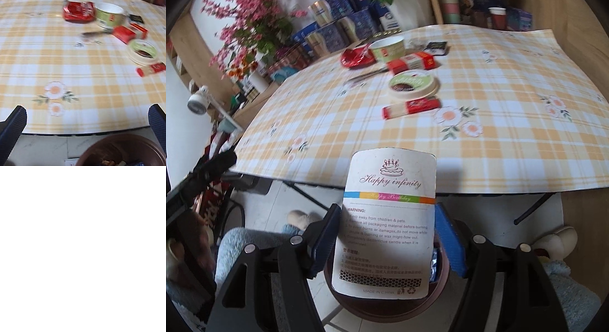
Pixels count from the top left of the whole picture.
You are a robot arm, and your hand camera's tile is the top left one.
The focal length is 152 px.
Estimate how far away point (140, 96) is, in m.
0.27
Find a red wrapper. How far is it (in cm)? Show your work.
Position in the image: (79, 11)
Opposite edges: (62, 11), (95, 13)
Apparent span = √((95 - 62)² + (13 - 11)²) = 33 px
Physical span ≈ 9.5 cm
Distance from the camera = focal length × physical span / apparent span = 152 × 9.5 / 33 = 43.8 cm
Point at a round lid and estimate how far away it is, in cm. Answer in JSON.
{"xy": [142, 52], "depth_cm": 34.3}
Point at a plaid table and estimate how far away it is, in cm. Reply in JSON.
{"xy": [13, 52], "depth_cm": 32.2}
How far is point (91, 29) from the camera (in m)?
0.42
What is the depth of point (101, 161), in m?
0.42
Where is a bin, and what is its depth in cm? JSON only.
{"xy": [158, 159], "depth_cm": 32.4}
